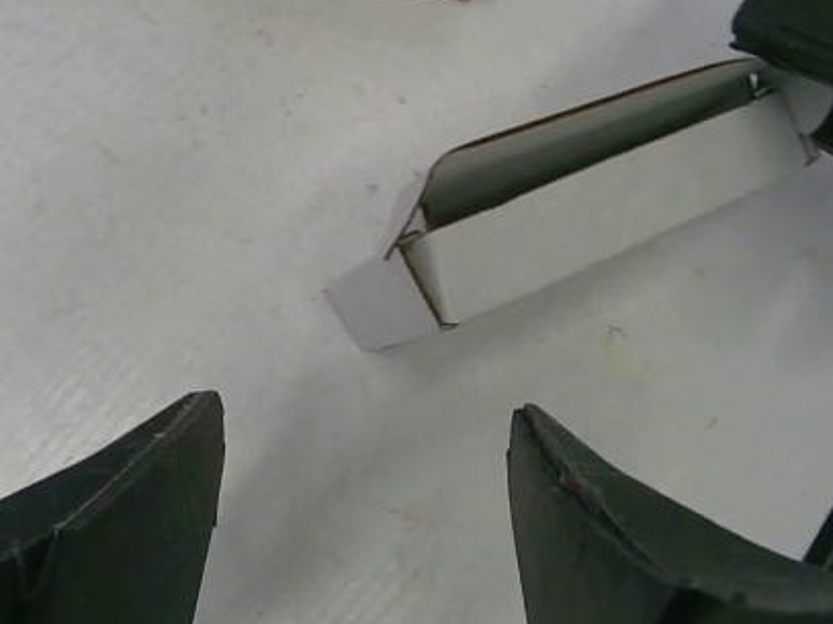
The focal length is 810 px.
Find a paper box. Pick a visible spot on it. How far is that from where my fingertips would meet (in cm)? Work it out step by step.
Where the fingertips would meet: pixel (361, 419), depth ≈ 14.9 cm
Paper box: pixel (608, 215), depth ≈ 21.3 cm
Ahead = object depth − fingertip depth = 21.3 − 14.9 = 6.4 cm
Right of the fingertips ≈ 6.3 cm
Down from the fingertips ≈ -4.6 cm
Distance = √(ahead² + right² + down²) = √(6.4² + 6.3² + (-4.6)²) = 10.1 cm
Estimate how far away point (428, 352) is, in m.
0.276
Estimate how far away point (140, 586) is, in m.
0.104
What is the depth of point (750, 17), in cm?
20.5
